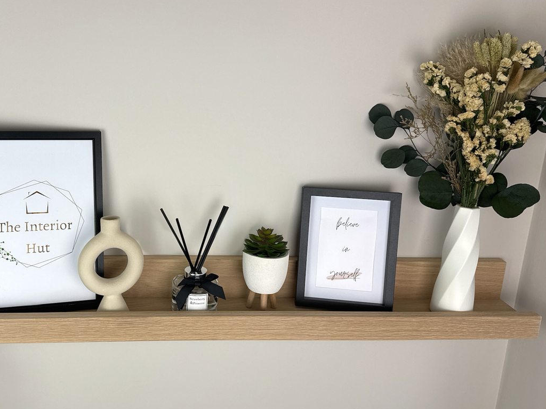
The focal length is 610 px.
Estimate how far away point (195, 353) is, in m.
1.132
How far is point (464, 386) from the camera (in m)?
1.179
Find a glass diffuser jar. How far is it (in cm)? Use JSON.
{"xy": [195, 295], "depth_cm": 100.7}
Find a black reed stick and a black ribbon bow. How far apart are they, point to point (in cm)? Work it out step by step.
Black reed stick: at (214, 235), depth ~ 101.6 cm
Black ribbon bow: at (201, 284), depth ~ 100.8 cm
Gap across the image ~ 8.4 cm
Depth gap = 101.6 - 100.8 = 0.8 cm
Straight-line distance = sqrt(gap across the image**2 + depth gap**2) = sqrt(8.4**2 + 0.8**2) = 8.4 cm
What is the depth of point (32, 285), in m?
1.010
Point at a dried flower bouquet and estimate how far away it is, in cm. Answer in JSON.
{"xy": [478, 120], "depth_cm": 94.5}
